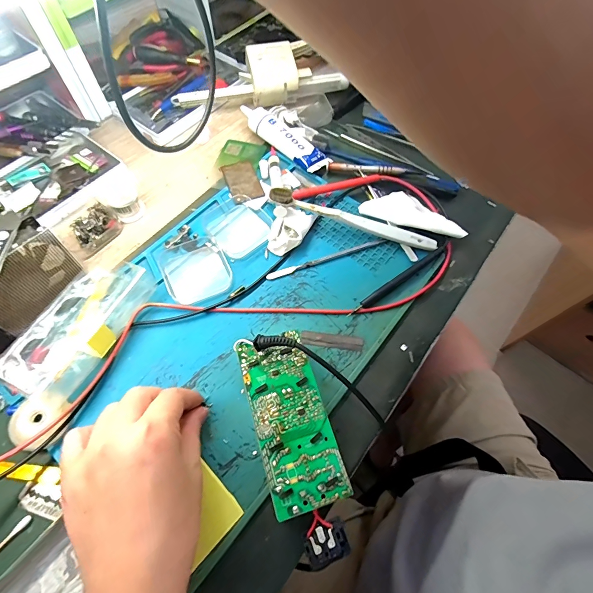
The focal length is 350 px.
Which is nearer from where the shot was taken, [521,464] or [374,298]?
[374,298]

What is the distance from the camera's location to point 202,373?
1.016ft

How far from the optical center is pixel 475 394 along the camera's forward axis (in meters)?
0.575

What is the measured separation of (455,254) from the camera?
1.226 feet

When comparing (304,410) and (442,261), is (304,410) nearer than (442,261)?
Yes

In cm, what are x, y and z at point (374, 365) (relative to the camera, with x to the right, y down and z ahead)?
(7.2, 6.3, 32.2)

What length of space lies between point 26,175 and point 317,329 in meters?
0.387

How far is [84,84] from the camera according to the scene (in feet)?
1.374

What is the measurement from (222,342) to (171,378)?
53mm

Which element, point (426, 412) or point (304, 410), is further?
point (426, 412)

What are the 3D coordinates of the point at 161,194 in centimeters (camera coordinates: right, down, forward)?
(-16.0, -12.2, 41.0)

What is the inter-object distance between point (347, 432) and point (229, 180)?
30.3cm

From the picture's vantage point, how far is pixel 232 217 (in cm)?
38.8

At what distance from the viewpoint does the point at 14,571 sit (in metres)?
0.241

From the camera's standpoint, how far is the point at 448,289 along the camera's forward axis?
1.165 ft

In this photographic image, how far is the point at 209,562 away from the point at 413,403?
52.4 centimetres

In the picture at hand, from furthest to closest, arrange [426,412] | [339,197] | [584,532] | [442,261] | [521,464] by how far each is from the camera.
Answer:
1. [426,412]
2. [521,464]
3. [339,197]
4. [442,261]
5. [584,532]

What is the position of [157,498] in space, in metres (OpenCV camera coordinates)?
(-0.078, 0.113, 0.194)

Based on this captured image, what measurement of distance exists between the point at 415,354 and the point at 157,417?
0.226 m

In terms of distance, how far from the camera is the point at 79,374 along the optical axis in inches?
11.73

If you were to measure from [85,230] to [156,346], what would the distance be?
0.151m

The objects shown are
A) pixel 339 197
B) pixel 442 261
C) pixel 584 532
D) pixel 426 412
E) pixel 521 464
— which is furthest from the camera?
pixel 426 412

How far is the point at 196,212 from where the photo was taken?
0.392 m
